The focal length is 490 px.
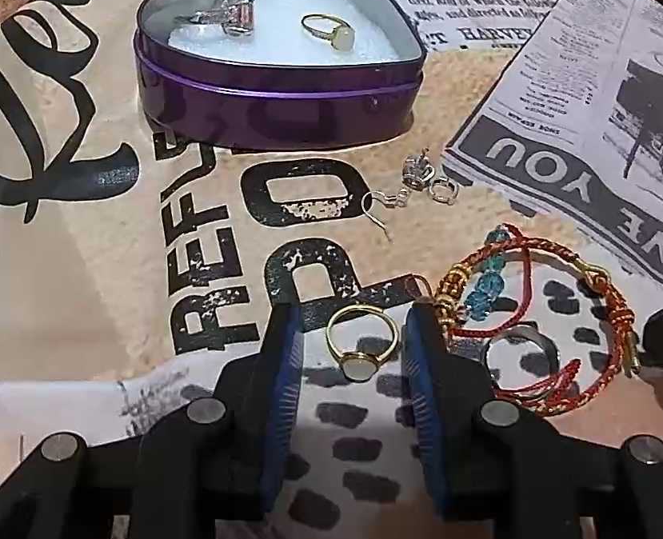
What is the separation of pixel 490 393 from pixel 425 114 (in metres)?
0.126

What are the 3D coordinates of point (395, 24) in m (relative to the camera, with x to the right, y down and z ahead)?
(0.023, -0.090, 0.165)

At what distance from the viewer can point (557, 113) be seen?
0.611 feet

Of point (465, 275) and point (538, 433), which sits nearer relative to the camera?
point (538, 433)

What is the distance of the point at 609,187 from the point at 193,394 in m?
0.162

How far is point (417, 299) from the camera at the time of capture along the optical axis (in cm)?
13.5

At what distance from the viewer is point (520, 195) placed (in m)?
0.163

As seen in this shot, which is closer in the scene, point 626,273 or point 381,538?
point 381,538

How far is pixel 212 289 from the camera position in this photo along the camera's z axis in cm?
13.0

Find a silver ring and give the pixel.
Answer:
[517,357]

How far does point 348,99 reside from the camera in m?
0.151

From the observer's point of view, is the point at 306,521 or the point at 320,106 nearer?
the point at 306,521

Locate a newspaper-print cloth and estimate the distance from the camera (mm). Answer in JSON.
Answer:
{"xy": [37, 321], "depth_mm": 134}

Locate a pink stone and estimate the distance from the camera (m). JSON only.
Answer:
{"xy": [229, 15], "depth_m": 0.159}

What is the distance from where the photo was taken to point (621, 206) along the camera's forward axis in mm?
162

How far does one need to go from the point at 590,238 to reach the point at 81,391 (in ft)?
0.543

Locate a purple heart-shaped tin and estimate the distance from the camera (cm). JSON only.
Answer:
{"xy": [277, 109], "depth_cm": 14.8}

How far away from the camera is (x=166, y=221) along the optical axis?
14.7cm

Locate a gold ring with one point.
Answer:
(329, 31)

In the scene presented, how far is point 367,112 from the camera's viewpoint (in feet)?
0.519

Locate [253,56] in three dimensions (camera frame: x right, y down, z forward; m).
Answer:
(-0.027, -0.071, 0.152)

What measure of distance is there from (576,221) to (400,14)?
100 mm

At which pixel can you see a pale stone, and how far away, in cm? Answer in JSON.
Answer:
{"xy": [362, 343], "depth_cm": 12.6}
